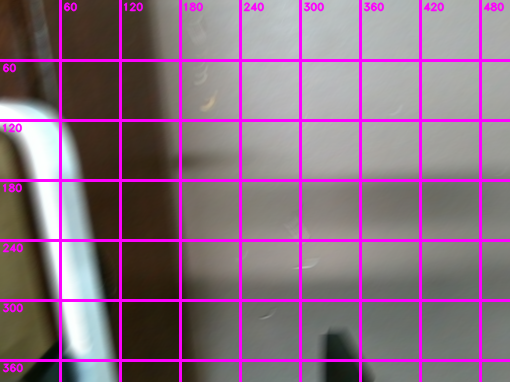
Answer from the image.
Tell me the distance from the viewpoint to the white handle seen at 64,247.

116mm.

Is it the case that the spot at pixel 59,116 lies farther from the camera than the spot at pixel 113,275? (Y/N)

N.

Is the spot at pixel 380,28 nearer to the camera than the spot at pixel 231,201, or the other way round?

The spot at pixel 380,28.

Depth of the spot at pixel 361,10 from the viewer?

230mm.

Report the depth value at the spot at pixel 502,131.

231mm.

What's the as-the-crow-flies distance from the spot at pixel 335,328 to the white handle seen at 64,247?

211mm.

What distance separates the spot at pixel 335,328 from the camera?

276mm.

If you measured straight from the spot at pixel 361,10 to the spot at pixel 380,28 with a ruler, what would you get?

15mm.

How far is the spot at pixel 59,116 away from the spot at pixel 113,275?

81mm.

